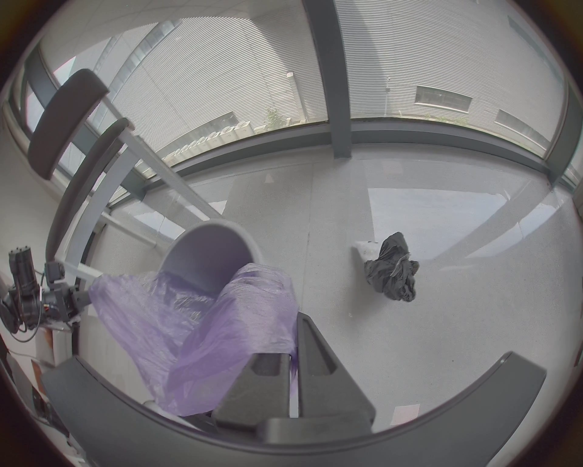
[request] Length of the straight line joining the surface at <240, 192> and the surface at <200, 188> in centimetres?
[reply] roughly 29.7 cm
[request] camera to the surface at <242, 241> distance pls
Report lengths in centimetres.
[reply] roughly 20.0 cm
[request] Looking at this photo, would you say the surface at <417, 119> is nearer to the camera than the surface at <412, 231>? Reply YES or NO.
[reply] NO
[request] i need the depth for the surface at <352, 324>
Report lengths in centimetres.
[reply] roughly 30.4 cm
[request] Pick the nearer of the surface at <240, 192> and the surface at <200, 188>.
[reply] the surface at <240, 192>
[request] Roughly how far is the surface at <410, 158> from the surface at <412, 231> in the actual scene in centimetres?
[reply] roughly 28.5 cm
